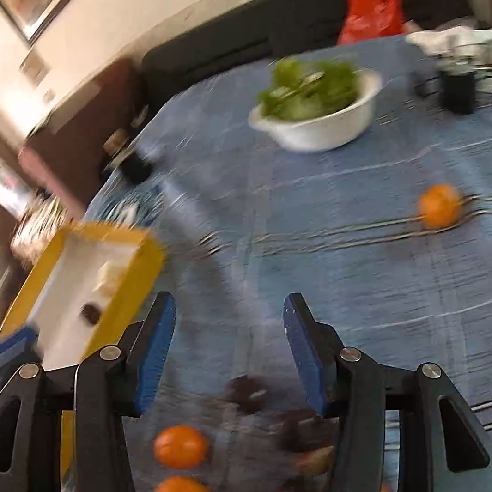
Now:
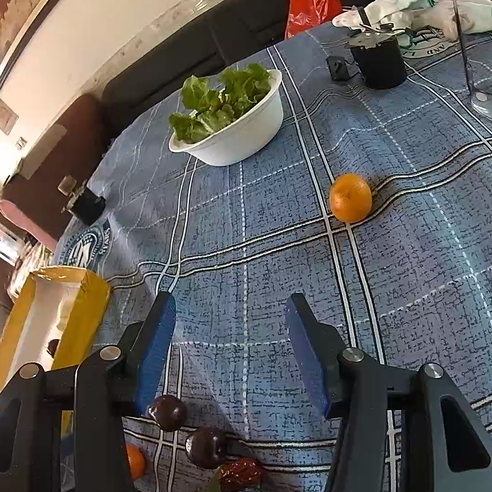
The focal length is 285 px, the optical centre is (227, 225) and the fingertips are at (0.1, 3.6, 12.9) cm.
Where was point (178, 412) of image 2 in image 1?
[263, 394]
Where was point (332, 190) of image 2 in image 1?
[428, 196]
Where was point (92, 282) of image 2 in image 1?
[147, 247]
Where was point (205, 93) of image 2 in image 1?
[299, 77]
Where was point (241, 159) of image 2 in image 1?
[325, 149]
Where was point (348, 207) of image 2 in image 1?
[437, 215]
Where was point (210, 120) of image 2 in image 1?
[297, 104]
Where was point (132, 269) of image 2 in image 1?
[197, 239]
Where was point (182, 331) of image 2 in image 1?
[266, 311]
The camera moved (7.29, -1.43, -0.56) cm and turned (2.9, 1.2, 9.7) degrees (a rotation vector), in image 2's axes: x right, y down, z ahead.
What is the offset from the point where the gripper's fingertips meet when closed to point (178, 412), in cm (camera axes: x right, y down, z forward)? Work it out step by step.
In image 1: (263, 394)
Lens distortion: too large to triangulate
Depth by eye ≈ 16.4 cm
Right of the camera ≈ -3.4 cm
Down from the camera ≈ 13.0 cm
From the fingertips = (right, down, depth) - fingertips = (-3.4, 13.0, 16.4) - (0.1, 3.6, 12.9) = (-3.5, 9.4, 3.5) cm
If I closed now, would that point be between the fingertips? no
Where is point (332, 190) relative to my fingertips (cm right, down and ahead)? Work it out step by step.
In image 1: (428, 196)
Lens distortion: too large to triangulate
Depth by eye ≈ 18.9 cm
Right of the camera ≈ 7.4 cm
Down from the camera ≈ -2.5 cm
From the fingertips = (right, down, depth) - fingertips = (7.4, -2.5, 18.9) - (0.1, 3.6, 12.9) = (7.3, -6.1, 6.0) cm
If I closed now, would that point be between the fingertips? no
